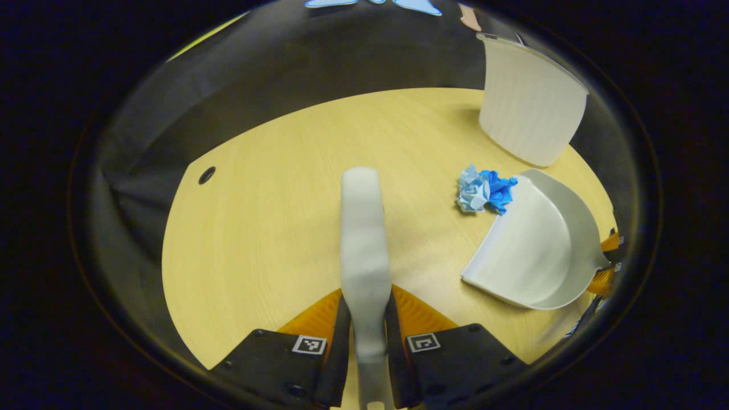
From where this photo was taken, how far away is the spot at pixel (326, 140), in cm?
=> about 28.9 cm
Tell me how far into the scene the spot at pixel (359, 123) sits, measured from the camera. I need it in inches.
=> about 12.1 in
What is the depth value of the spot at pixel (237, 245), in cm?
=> about 19.4 cm
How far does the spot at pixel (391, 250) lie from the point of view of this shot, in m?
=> about 0.181 m
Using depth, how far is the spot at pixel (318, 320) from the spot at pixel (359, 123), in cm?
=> about 33.8 cm
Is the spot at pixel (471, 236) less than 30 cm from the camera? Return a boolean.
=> true
